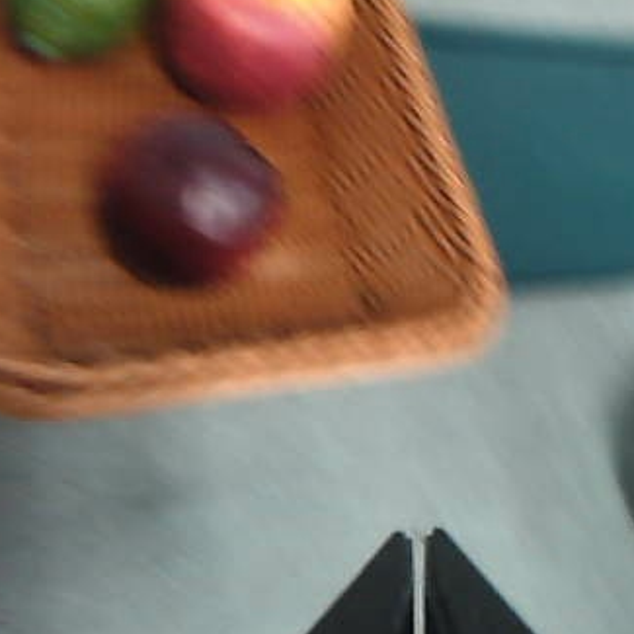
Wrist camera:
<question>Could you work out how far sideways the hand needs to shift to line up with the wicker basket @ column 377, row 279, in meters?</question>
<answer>0.019 meters left.</answer>
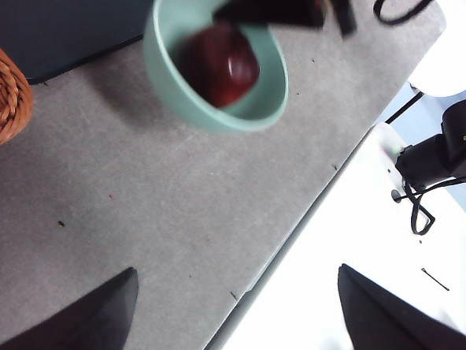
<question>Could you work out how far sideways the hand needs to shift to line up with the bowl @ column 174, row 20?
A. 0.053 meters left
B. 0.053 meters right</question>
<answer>A.</answer>
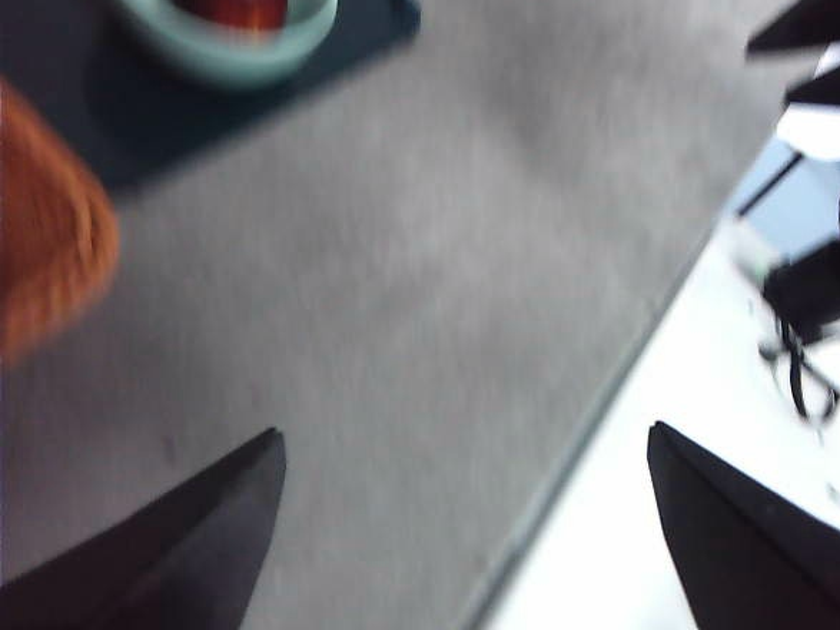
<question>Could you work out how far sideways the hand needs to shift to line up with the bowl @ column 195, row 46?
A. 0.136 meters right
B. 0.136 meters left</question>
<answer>B.</answer>
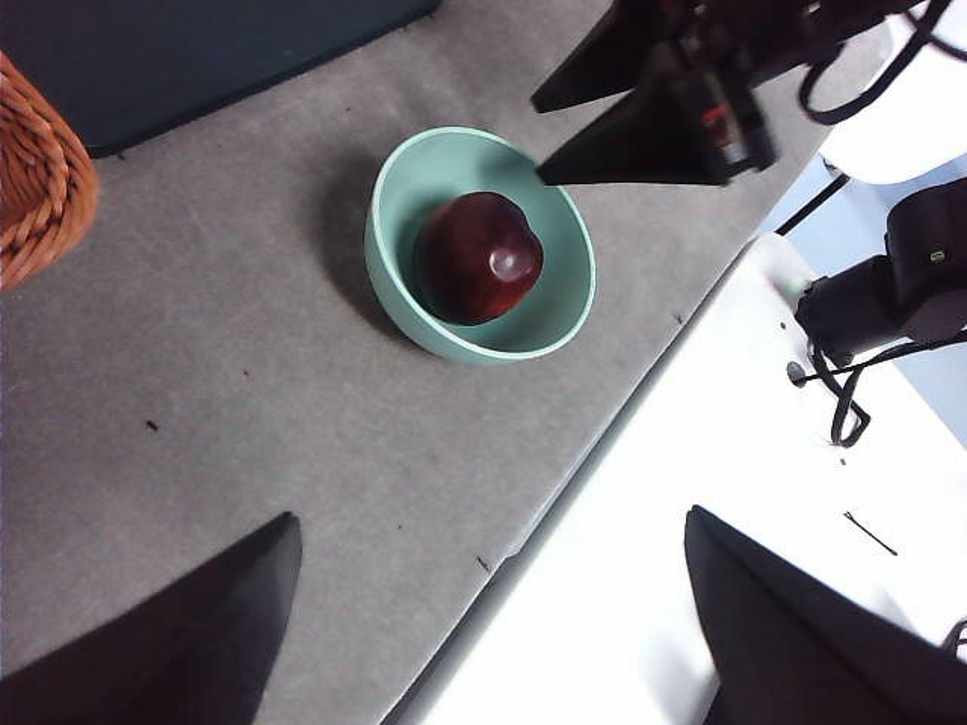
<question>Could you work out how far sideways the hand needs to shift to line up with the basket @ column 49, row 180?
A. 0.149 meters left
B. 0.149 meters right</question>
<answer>A.</answer>
